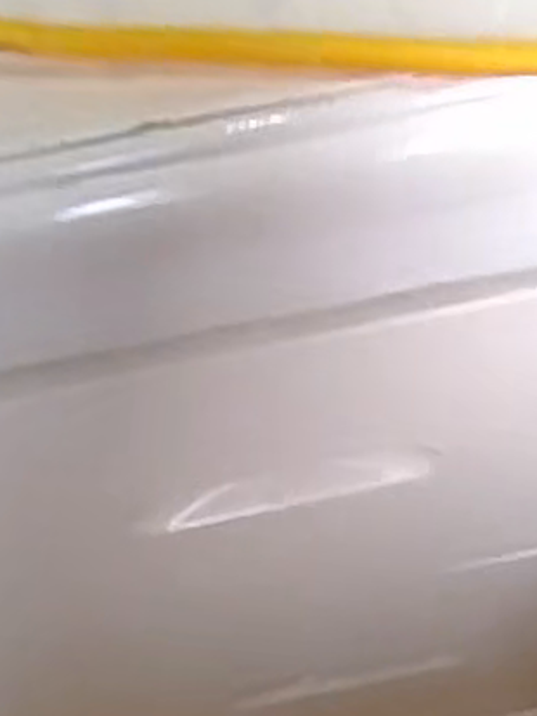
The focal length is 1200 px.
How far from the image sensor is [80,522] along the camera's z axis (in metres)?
0.399

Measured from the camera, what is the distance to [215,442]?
0.378 m

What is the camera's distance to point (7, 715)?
20.31 inches

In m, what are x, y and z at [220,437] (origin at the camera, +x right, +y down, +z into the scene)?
(-0.014, 0.025, 0.377)

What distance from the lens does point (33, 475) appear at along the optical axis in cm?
38.4

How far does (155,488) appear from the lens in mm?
384

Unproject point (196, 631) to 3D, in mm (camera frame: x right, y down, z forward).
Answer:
(-27, 107, 481)

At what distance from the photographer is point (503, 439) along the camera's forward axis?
0.389 metres

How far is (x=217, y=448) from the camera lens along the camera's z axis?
38.0cm

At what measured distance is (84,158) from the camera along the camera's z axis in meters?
0.282

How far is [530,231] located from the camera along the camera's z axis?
1.051 ft

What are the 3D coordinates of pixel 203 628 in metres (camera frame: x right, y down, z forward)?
(-0.025, 0.105, 0.476)
